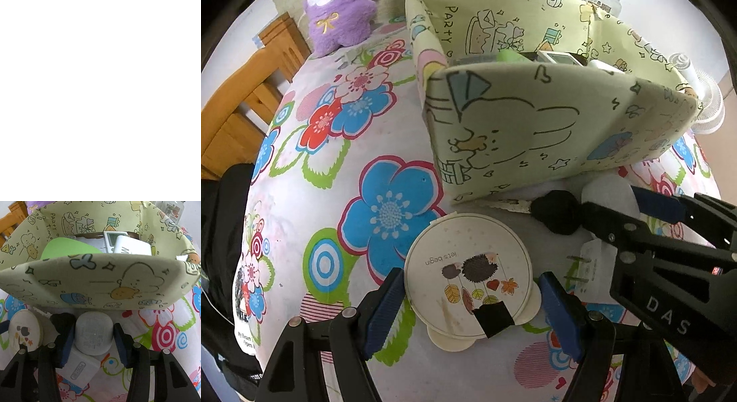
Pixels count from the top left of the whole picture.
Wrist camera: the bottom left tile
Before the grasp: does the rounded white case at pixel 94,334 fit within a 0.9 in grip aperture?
No
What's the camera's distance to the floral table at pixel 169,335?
4.4 in
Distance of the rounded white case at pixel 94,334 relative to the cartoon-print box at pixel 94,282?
2.6 in
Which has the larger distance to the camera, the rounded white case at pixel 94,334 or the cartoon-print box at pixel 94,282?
The rounded white case
